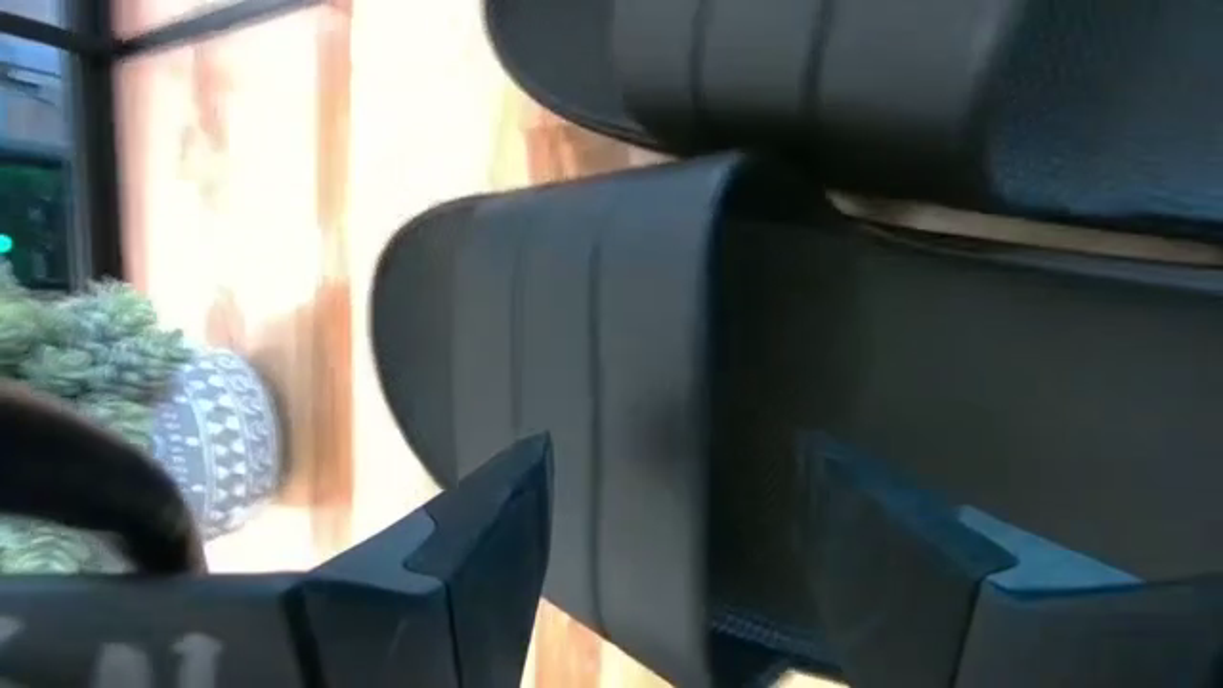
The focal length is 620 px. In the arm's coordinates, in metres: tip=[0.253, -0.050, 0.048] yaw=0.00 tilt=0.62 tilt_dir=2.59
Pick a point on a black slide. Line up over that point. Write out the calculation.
Black slide: pixel (839, 364)
Where the gripper would land: (675, 456)
Error right in the image ~ 0.021 m
Error up in the image ~ 0.015 m
Image right, in the arm's axes = (cos(yaw), sin(yaw)) = (cos(0.00), sin(0.00)) = (1.000, 0.000)
Image up, in the arm's axes = (-sin(yaw), cos(yaw)) = (0.000, 1.000)
Move = error right * image right + error up * image up = 0.021 * (1.000, 0.000) + 0.015 * (0.000, 1.000) = (0.021, 0.015) m
Target = tip + move = (0.253, -0.050) + (0.021, 0.015) = (0.274, -0.035) m
Distance to move = sqrt(0.021**2 + 0.015**2) = 0.026 m
Lined up already (within 0.02 m)? 0.026 >= 0.02, so no
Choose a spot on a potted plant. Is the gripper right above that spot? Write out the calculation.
Potted plant: pixel (132, 421)
Where the gripper would land: (675, 456)
Error right in the image ~ -0.222 m
Error up in the image ~ -0.012 m, after correcting for the viewing angle (in raw pixels, the point is above the landing spot)
Image right, in the arm's axes = (cos(yaw), sin(yaw)) = (cos(0.00), sin(0.00)) = (1.000, 0.000)
Image up, in the arm's axes = (-sin(yaw), cos(yaw)) = (0.000, 1.000)
Move = error right * image right + error up * image up = -0.222 * (1.000, 0.000) + (-0.012) * (0.000, 1.000) = (-0.222, -0.012) m
Target = tip + move = (0.253, -0.050) + (-0.222, -0.012) = (0.031, -0.062) m
Distance to move = sqrt((-0.222)**2 + (-0.012)**2) = 0.222 m
Lined up (within 0.02 m)? 0.222 >= 0.02, so no
